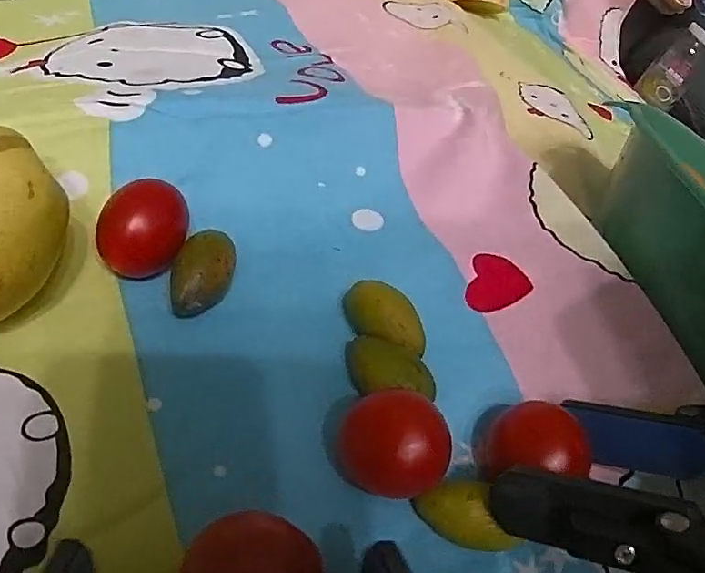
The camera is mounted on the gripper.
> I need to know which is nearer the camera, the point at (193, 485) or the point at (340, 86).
It looks like the point at (193, 485) is nearer.
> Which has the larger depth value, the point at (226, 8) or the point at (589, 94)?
The point at (589, 94) lies farther out.
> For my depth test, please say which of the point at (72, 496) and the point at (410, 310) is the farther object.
the point at (410, 310)
